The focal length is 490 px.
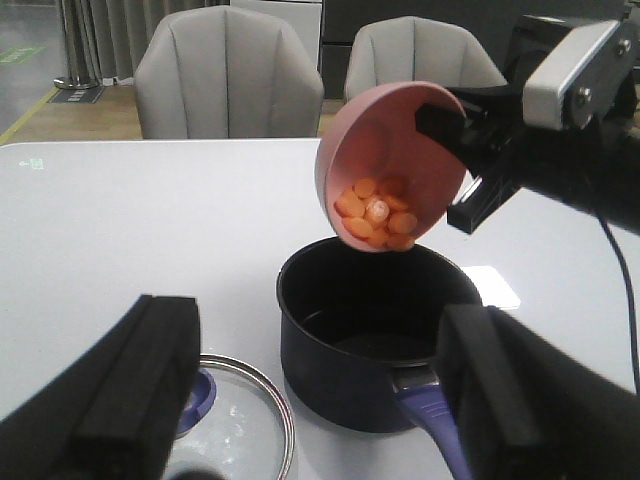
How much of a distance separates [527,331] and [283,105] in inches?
50.56

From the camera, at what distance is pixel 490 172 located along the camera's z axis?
31.7 centimetres

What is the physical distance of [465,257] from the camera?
0.618 metres

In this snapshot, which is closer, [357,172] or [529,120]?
[529,120]

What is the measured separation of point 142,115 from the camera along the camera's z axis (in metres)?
1.219

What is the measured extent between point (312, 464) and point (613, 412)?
33.7cm

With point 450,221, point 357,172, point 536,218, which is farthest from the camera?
point 536,218

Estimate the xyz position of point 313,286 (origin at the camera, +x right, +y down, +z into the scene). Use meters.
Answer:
(-0.007, 0.067, 0.478)

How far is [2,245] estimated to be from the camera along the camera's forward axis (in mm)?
583

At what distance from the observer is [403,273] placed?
0.467 meters

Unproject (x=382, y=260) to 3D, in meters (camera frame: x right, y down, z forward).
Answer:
(0.059, 0.041, 0.471)

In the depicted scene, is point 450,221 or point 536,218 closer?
point 450,221

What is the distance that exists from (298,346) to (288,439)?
0.070 metres

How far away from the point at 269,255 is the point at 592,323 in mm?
359

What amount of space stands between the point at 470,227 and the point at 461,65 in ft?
3.947

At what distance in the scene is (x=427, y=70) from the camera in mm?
1405

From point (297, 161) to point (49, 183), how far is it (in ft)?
1.250

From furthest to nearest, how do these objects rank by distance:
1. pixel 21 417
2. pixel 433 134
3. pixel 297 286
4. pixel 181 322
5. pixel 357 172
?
1. pixel 297 286
2. pixel 357 172
3. pixel 433 134
4. pixel 181 322
5. pixel 21 417

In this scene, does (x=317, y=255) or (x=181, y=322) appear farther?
(x=317, y=255)

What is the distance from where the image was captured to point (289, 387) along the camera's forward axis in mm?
423

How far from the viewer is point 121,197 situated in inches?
27.55

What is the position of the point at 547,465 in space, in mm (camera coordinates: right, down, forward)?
(34, 37, 75)

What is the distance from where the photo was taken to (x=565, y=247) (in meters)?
0.654
